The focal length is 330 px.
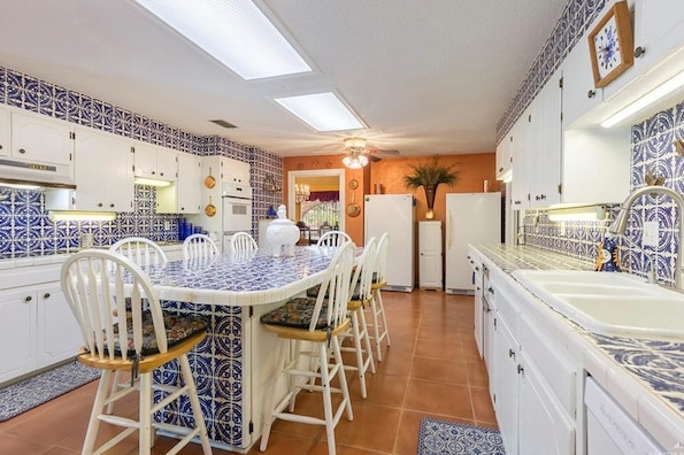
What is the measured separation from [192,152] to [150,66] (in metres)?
2.17

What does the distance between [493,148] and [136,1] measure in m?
5.11

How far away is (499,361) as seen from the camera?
1.79 m

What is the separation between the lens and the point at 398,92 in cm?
307

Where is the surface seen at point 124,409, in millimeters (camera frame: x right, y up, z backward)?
(-1340, -1124, -2074)

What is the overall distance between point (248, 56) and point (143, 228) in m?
2.66

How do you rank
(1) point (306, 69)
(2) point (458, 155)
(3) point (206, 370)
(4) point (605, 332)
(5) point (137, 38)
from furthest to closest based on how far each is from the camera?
(2) point (458, 155), (1) point (306, 69), (5) point (137, 38), (3) point (206, 370), (4) point (605, 332)

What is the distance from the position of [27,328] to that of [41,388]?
479 millimetres

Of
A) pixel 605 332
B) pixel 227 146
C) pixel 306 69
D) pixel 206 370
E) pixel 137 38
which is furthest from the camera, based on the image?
pixel 227 146

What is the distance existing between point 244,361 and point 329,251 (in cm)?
160

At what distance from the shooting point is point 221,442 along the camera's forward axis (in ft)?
5.66

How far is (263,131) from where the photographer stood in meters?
4.46

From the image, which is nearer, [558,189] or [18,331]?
[558,189]

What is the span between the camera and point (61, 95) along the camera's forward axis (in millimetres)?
3037

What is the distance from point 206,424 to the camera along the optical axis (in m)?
1.76

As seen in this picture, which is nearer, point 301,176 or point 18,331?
point 18,331

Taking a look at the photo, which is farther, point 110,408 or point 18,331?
point 18,331

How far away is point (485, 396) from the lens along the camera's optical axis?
2212 mm

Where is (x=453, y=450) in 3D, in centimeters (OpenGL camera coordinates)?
(57, -114, -169)

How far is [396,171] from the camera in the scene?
6.26 meters

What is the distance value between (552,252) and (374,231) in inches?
128

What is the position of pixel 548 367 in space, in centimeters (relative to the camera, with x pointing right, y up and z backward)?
(60, -40, -95)

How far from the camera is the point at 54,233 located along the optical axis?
3.08 metres
